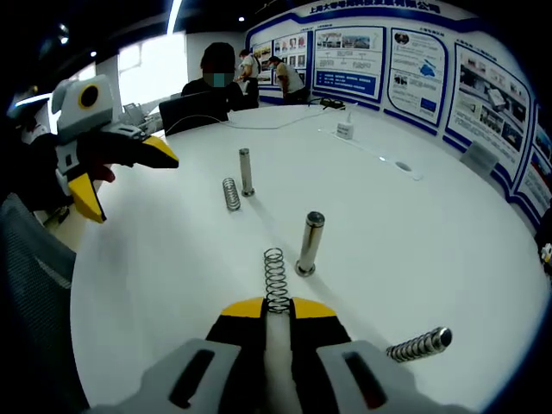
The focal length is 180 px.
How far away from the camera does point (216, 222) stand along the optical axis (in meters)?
0.184

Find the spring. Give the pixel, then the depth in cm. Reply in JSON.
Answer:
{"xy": [274, 278], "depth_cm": 13.7}

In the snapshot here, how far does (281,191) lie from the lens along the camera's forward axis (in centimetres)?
22.7

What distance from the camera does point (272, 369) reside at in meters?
0.084

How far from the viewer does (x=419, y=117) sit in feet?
4.219

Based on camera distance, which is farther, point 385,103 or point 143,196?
point 385,103

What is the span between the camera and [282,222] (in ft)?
0.609

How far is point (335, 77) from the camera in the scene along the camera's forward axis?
190.5 centimetres

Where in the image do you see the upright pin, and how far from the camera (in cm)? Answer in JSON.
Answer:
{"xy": [308, 242], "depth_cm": 11.5}

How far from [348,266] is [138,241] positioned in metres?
0.219

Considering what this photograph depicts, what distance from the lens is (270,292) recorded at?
0.418ft

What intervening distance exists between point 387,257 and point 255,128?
0.438m

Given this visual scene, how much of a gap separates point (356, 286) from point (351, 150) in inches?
12.05

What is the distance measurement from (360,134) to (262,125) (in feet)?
0.965

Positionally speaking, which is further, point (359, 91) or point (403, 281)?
point (359, 91)

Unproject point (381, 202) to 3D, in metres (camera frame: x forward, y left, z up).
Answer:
(0.216, -0.137, 0.015)

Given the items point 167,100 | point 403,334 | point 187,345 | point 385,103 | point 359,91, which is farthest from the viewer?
point 359,91

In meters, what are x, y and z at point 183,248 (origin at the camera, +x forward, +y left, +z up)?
(0.155, 0.092, -0.034)

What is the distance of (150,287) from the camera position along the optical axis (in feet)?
0.393
